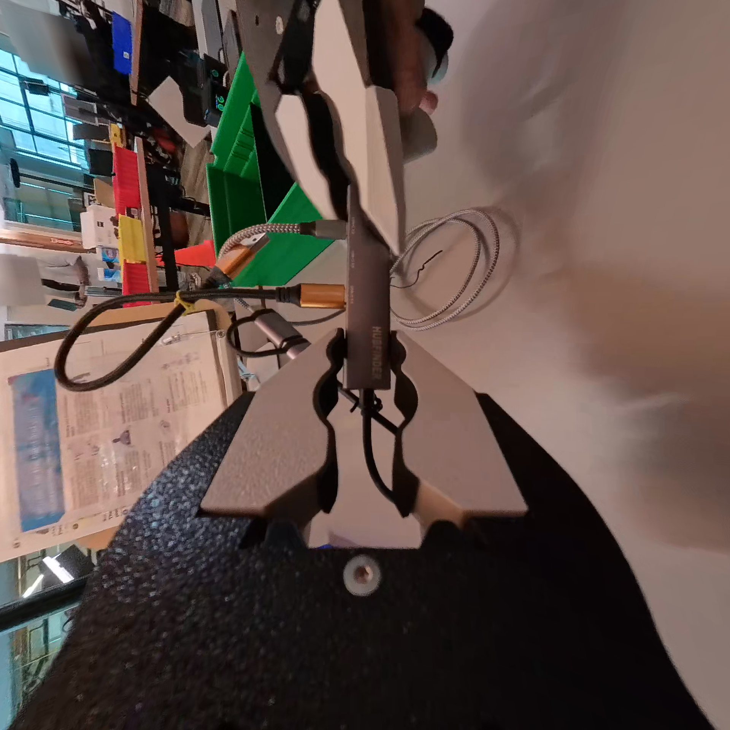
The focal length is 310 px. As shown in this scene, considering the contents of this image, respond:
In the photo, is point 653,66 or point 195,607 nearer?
point 195,607

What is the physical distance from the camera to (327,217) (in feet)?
0.55

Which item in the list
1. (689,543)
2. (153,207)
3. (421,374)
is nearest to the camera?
(421,374)

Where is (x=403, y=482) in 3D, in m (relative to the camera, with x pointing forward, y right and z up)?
(0.072, 0.009, -0.027)

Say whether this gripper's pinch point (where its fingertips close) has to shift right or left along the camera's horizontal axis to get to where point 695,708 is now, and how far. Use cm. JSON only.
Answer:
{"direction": "right", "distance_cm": 4.4}

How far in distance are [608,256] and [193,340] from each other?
0.52 metres

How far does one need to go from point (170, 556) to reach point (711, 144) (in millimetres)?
274

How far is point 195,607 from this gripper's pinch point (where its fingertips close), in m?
0.12

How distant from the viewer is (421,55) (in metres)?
0.15

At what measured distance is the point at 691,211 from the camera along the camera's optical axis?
0.16m

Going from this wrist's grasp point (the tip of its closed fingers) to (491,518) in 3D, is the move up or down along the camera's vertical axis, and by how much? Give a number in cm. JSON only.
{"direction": "down", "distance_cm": 4.6}

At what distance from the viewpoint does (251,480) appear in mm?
69

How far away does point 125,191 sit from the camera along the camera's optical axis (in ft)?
5.73

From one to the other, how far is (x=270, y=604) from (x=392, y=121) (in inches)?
6.45

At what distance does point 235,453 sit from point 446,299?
0.24 metres

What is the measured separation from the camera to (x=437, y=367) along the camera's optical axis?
0.11 meters

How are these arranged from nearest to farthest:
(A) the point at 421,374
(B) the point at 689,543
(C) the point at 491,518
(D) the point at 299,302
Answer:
(C) the point at 491,518, (A) the point at 421,374, (D) the point at 299,302, (B) the point at 689,543

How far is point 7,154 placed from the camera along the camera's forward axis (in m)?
4.63

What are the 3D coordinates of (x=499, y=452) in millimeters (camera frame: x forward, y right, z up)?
(76, 34, -22)

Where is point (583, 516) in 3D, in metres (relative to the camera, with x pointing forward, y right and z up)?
(0.063, 0.045, -0.031)

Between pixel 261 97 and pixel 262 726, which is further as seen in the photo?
pixel 261 97

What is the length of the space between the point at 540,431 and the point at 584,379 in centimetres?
4.8

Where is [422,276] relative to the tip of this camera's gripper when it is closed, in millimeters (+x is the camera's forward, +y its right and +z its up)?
(148, 56, 72)

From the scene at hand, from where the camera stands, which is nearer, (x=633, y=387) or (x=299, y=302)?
(x=299, y=302)

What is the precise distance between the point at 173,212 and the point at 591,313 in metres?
5.39

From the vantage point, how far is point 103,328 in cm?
47.1

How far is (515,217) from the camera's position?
23.0cm
